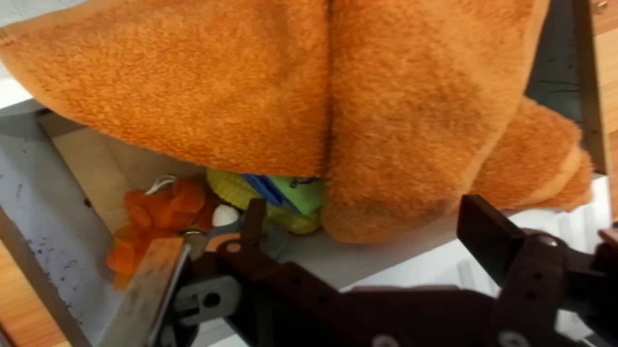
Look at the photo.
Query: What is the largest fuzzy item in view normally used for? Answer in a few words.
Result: drying things off
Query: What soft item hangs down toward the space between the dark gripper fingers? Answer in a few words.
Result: an orange towel
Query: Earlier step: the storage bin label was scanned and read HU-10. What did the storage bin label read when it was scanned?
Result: The storage bin label read HU-10.
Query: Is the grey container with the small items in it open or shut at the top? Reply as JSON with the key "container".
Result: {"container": "open"}
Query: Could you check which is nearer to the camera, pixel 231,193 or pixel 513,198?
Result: pixel 513,198
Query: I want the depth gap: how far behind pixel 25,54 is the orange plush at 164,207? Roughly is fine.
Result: 84 mm
